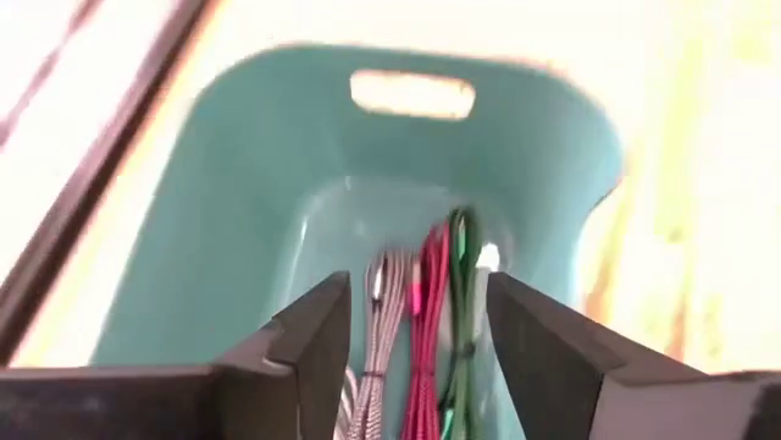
Operator: Which side of the fingers is the bin at column 308, row 179 on, and how far over? Roughly is fine. Tell me briefly.
Robot: Something like 67 mm to the left.
Operator: If the end effector travels 90 mm straight along where it's pointed, does it stop short of the bin at column 308, row 179? True or false?
Robot: true
